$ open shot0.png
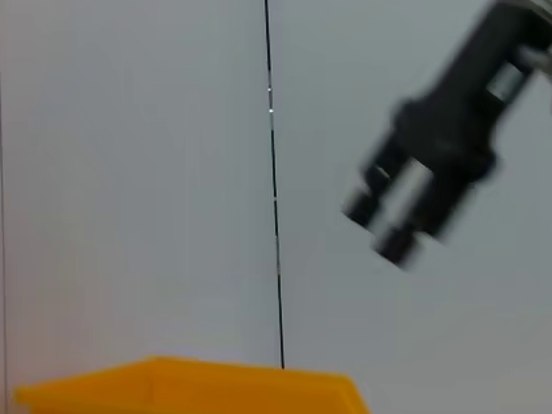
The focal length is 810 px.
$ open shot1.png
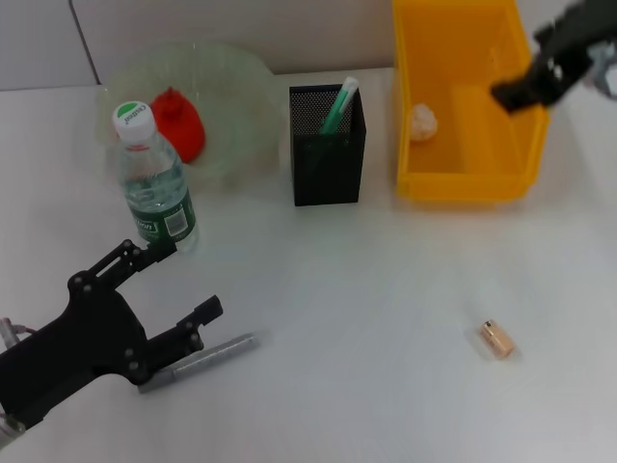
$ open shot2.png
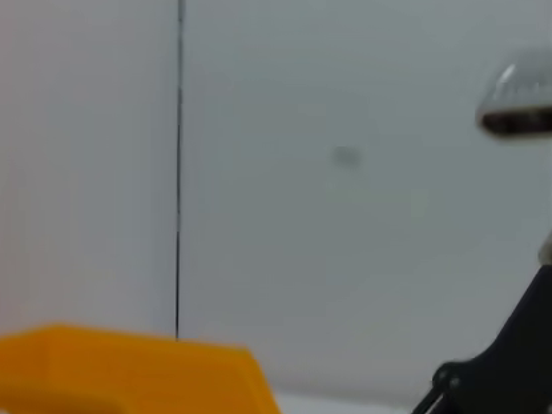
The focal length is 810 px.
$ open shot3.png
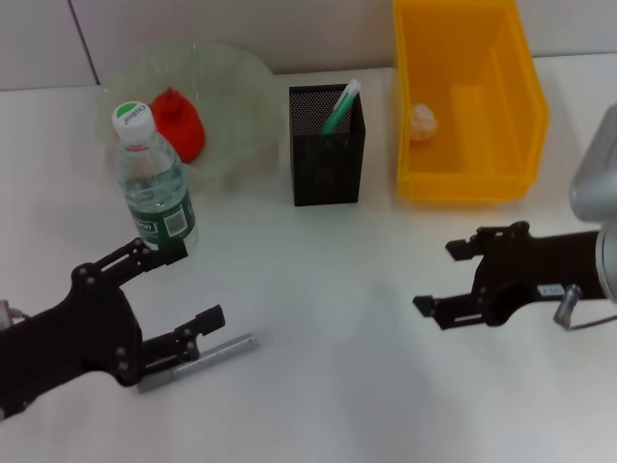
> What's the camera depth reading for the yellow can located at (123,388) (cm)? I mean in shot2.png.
Approximately 59.0 cm.
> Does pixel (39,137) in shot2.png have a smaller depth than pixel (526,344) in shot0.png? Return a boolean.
True
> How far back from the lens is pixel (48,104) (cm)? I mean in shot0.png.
Approximately 64.8 cm.
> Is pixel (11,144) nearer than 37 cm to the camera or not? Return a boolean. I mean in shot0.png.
False
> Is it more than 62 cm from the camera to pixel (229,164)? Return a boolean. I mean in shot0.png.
True
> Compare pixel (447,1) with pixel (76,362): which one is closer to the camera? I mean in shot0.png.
Pixel (76,362).
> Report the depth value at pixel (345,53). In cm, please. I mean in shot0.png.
Approximately 89.8 cm.
